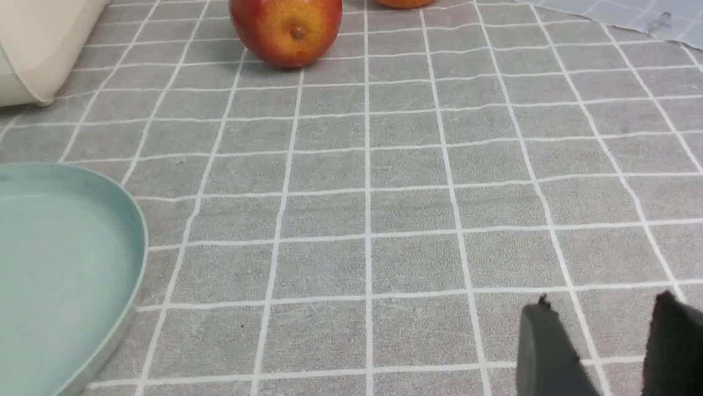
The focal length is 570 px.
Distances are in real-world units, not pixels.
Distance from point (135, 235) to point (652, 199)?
About 0.278 m
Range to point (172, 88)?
About 0.429 m
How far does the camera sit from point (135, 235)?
About 0.304 m
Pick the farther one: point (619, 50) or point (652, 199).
Point (619, 50)
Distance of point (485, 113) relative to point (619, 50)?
About 0.135 m
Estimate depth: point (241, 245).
About 0.303 m
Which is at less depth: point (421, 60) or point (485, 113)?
Point (485, 113)
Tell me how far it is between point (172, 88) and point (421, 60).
About 0.188 m
